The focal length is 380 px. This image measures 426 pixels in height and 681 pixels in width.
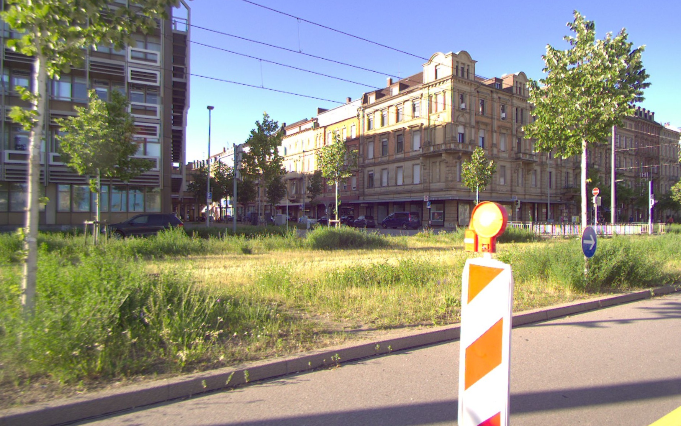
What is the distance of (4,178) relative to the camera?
27.4 meters

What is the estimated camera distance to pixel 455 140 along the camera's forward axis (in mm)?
41162

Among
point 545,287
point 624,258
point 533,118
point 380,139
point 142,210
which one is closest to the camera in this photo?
point 545,287

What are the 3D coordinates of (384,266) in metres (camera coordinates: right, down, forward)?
(0.90, 1.05, 7.67)

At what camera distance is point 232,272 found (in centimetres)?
841

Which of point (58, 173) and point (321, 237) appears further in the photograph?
point (58, 173)

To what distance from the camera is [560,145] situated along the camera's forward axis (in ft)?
29.9

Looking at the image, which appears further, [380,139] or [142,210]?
[380,139]

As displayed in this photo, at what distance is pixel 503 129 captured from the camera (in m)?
47.7

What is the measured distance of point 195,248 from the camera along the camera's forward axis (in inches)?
528

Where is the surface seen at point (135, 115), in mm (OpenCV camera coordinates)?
(-16097, -7378, 29585)

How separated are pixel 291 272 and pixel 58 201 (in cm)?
2969

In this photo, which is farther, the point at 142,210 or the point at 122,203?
the point at 122,203

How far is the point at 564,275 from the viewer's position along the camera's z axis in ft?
21.5

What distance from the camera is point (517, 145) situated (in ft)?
163

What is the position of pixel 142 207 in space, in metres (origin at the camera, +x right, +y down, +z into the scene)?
(-16.20, -0.44, 30.84)

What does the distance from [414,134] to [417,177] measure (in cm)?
516

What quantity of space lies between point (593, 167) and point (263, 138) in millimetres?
55615

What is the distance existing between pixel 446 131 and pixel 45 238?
38.0 m

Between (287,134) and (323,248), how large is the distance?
6051 centimetres

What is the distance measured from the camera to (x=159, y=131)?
30.3m

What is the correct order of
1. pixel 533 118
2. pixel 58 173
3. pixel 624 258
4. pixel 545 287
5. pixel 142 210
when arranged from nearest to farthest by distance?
pixel 545 287
pixel 624 258
pixel 533 118
pixel 58 173
pixel 142 210

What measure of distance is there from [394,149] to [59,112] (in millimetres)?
34986
